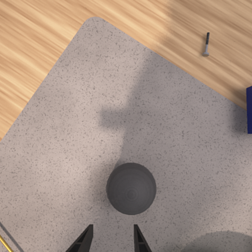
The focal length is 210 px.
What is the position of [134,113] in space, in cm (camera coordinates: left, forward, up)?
(-0.9, 22.3, 1.3)

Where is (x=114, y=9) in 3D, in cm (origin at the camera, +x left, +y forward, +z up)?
(1.3, 23.2, 13.1)

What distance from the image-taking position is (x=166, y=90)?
225 mm

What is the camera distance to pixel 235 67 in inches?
8.91

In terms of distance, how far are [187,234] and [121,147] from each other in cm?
11.3

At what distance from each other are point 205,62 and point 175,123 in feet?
0.247

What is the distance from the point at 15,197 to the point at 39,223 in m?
0.037

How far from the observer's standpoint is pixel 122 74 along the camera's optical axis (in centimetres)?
22.6

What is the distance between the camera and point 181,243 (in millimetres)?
214

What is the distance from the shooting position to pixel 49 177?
22.0 cm

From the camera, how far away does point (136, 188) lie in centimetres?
17.2

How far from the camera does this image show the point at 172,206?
21.7 centimetres

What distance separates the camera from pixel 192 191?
21.8 centimetres

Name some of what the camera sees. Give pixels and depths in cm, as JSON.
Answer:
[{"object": "bolt", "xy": [206, 53], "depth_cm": 22.0}, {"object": "ball", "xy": [131, 188], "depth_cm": 17.2}]

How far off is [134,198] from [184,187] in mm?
72
